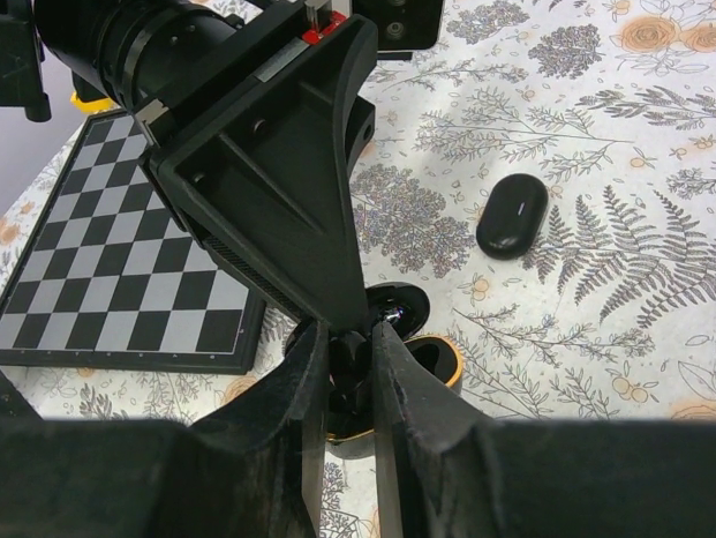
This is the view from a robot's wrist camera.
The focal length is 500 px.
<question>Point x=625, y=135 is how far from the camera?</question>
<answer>Close to 363 mm.</answer>
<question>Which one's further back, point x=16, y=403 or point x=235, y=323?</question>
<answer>Point x=16, y=403 is the farther one.</answer>
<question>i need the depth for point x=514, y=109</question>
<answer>About 409 mm from the camera.</answer>
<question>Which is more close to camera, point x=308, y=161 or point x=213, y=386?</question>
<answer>I'd say point x=308, y=161.</answer>
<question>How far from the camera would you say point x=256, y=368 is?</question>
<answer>Point x=256, y=368 sits about 380 mm away.</answer>
